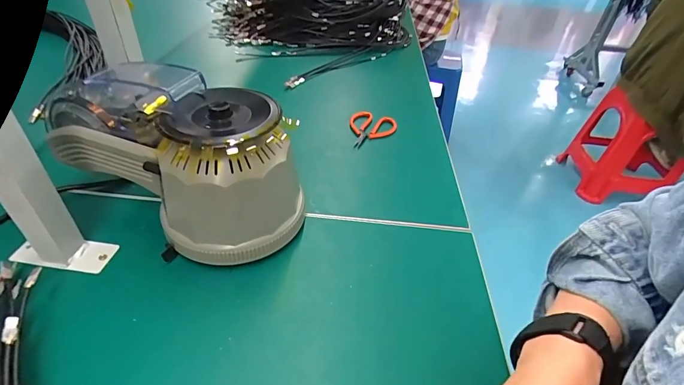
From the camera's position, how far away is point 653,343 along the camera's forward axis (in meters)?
0.184

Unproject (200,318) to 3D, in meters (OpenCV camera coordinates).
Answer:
(-0.134, 0.120, 0.341)

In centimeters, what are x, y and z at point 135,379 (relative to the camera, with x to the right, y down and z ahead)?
(-17.2, 15.5, 29.8)

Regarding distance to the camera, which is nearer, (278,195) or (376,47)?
(278,195)

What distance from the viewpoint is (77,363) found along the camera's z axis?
305mm

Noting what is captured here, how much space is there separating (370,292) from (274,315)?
10.1 centimetres

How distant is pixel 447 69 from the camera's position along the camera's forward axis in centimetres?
165.8

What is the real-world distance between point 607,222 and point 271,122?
11.99 inches

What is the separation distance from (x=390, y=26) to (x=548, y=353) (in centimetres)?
98.7

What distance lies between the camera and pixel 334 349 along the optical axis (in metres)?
0.334

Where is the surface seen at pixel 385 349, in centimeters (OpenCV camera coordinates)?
(4.1, 14.8, 33.9)

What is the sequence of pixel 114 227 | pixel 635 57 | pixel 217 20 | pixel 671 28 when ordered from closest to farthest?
pixel 114 227
pixel 217 20
pixel 671 28
pixel 635 57

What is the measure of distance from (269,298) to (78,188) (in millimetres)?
309

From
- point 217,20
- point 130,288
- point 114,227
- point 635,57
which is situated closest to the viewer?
point 130,288

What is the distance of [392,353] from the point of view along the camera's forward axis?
0.336 metres

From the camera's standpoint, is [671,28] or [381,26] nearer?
[381,26]

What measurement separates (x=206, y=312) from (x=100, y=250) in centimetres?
15.3

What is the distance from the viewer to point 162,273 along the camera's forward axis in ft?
1.222

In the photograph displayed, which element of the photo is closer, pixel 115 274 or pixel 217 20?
pixel 115 274

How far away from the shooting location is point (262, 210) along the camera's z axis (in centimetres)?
39.7

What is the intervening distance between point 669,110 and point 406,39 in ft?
4.221

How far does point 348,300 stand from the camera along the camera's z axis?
370mm

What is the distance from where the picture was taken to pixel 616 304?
0.873ft
